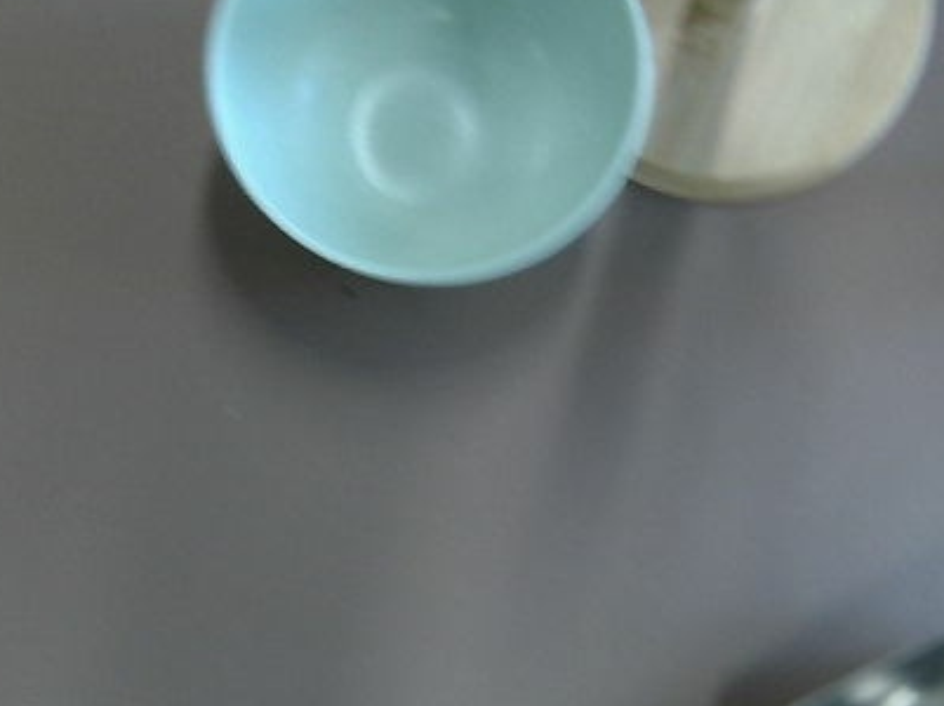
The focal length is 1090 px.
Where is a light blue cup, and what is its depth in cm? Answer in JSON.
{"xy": [431, 64], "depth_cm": 38.1}
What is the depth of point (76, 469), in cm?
37.3
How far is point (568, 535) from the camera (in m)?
0.381
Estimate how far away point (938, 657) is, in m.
0.356
